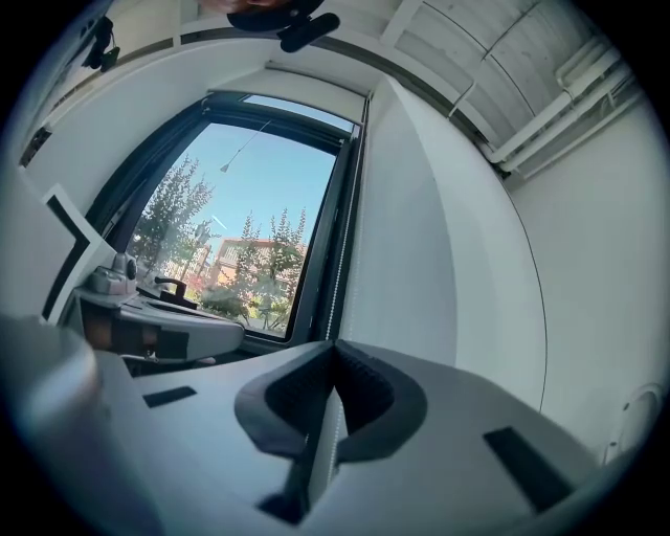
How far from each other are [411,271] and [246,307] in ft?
1.252

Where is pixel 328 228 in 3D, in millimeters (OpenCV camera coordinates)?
(-20, -91, 385)

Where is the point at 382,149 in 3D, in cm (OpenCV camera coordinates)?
(11.0, -27.5, 31.8)

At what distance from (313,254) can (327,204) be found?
0.154 meters

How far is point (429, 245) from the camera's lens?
0.435 ft

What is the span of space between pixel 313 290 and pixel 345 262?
0.298 ft

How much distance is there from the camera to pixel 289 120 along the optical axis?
0.473m

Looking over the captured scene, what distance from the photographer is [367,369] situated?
0.220 feet

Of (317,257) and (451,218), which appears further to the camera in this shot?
(317,257)

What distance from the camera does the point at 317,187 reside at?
19.71 inches

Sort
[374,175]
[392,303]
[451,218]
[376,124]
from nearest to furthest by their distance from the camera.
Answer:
[451,218], [392,303], [374,175], [376,124]

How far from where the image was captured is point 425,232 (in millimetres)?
141

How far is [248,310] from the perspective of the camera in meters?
0.360

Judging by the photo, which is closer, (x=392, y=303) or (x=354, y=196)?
(x=392, y=303)

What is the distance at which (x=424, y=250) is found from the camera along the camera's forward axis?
13.8cm

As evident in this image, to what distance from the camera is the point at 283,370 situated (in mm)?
60

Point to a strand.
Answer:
(342, 242)

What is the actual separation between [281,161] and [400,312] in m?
0.597
